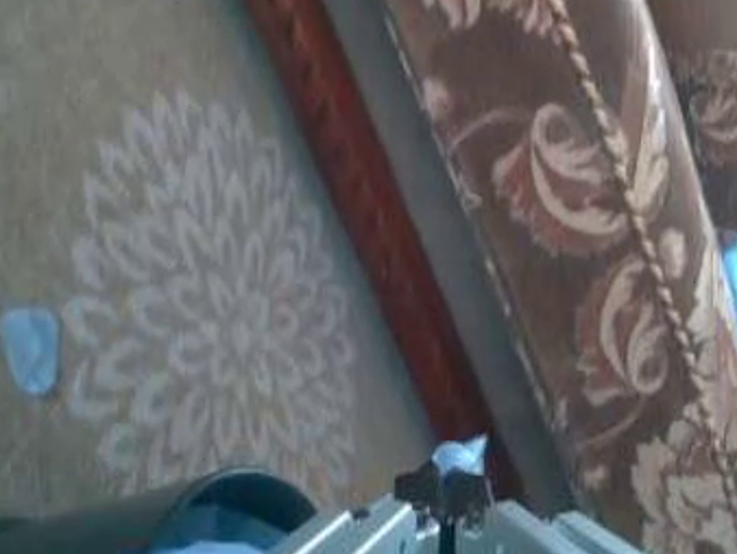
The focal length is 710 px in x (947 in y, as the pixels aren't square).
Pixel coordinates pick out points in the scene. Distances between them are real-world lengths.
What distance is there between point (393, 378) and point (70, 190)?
527 millimetres

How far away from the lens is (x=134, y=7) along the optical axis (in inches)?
30.52

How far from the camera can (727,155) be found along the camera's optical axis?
1228 millimetres

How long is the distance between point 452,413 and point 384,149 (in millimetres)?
293

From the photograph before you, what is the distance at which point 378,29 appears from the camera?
29.83 inches

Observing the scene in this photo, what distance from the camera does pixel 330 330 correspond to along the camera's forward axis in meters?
0.962

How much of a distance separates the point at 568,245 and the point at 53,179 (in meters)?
0.505

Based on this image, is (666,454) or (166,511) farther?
(666,454)

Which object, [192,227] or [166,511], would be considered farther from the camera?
[192,227]

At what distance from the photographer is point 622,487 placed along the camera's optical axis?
32.79 inches

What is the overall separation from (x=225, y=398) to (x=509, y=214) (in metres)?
0.342

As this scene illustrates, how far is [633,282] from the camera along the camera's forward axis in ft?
2.419

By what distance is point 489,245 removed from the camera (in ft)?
2.474

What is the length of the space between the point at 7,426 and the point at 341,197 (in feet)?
1.365

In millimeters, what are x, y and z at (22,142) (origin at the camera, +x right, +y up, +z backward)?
(-307, 90, -642)

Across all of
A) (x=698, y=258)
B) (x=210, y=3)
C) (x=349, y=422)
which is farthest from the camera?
(x=349, y=422)

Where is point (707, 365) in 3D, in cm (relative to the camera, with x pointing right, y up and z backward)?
(38.4, -7.4, -78.3)

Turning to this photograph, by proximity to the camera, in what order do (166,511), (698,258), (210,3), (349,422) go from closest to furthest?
1. (166,511)
2. (698,258)
3. (210,3)
4. (349,422)

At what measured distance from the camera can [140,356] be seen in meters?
0.707

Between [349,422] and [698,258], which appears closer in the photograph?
[698,258]

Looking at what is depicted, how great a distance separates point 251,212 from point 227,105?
10.1 cm

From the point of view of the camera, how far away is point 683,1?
135.7 centimetres

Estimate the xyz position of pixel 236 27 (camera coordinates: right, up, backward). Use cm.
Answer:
(-16.5, 23.7, -89.8)
